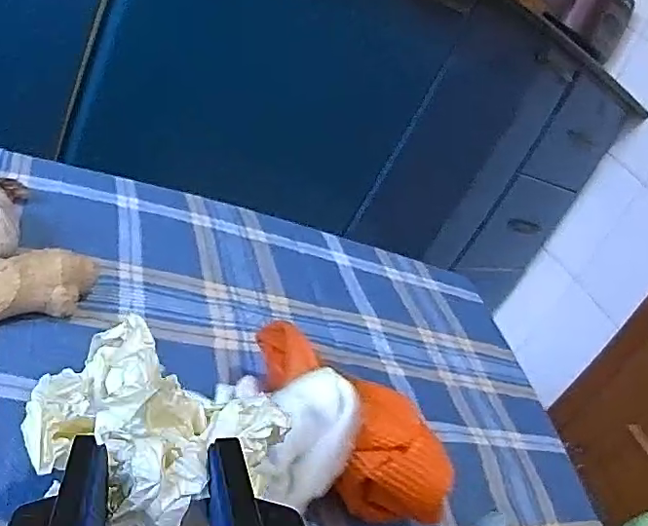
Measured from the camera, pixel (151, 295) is 0.291 m away.
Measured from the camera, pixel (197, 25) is 0.531 m away.
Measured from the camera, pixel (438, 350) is 0.394 m away.
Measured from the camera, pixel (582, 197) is 1.401 m away.
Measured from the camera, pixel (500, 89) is 0.894 m away.
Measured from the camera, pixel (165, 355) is 0.264 m away.
